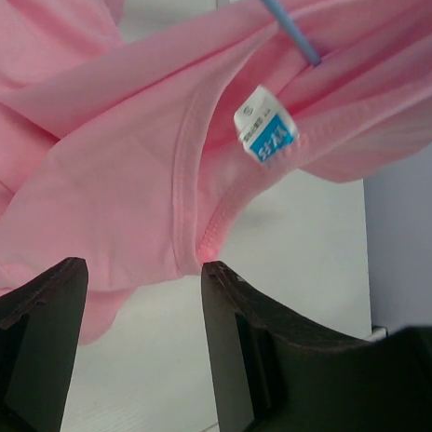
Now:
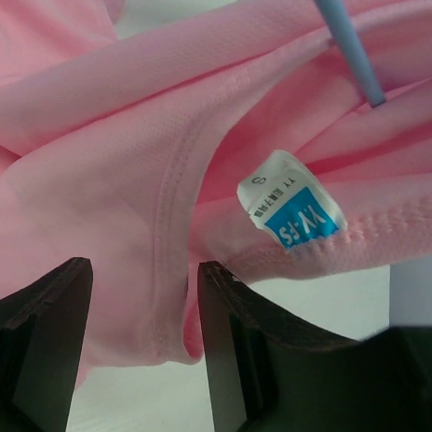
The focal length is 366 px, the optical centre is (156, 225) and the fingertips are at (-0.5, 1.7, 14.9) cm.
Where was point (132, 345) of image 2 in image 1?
[162, 264]
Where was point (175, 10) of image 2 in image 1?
[165, 11]
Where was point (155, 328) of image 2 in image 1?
[177, 251]
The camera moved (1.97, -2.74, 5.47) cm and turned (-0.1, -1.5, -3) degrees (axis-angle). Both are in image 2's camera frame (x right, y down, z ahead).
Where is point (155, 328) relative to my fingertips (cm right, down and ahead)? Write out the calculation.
In image 1: (177, 251)
Lens distortion: small
Corrected for the turn = (177, 251) rotated by (0.1, 1.5, 3) degrees = (185, 252)
Shift in y = 252 - 328 = -76 px
Pixels from centre = 252 - 225 = 27 px
Depth = (focal length * move down - pixels from centre * move ahead) / shift = (366 * (-2.74) - 27 * 5.47) / (-76) = (-1002.84 - 147.69) / (-76) = -1150.53 / (-76) = 15.1 cm
Right of the camera = (x - centre x) * depth / focal length = (155 - 156) * 15.1 / 366 = 0.0 cm
Down from the camera = (y - centre y) * depth / focal length = (328 - 225) * 15.1 / 366 = 4.2 cm
Offset = (right, down, depth) - fingertips = (0.0, 4.2, 15.1) - (-0.5, 1.7, 14.9) = (0.5, 2.5, 0.2) cm
Would closing now pinch that exact spot? maybe
